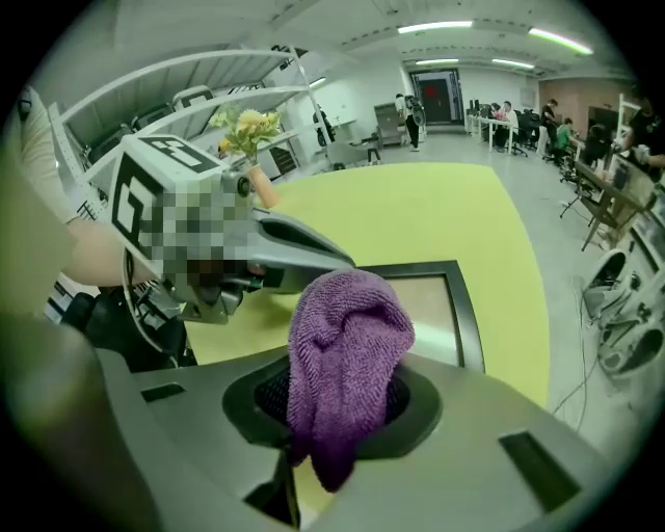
Q: Range to the point at 437,175?
A: 28.4 centimetres.
Q: So which is further, the point at 451,216 or the point at 444,249?
A: The point at 451,216.
Q: Judging from the image, how far is the point at 444,249 from the point at 387,184?
A: 22.1 centimetres.
Q: Let me know the depth of the point at 387,184.
A: 31.3 centimetres.
Q: Is the point at 308,138 more than 400 centimetres from where the picture was taken?
A: No.
Q: depth from camera for the point at 237,250
A: 9.0 centimetres.
Q: Tell me the distance from the camera to the point at 432,316.
A: 11.0 centimetres.
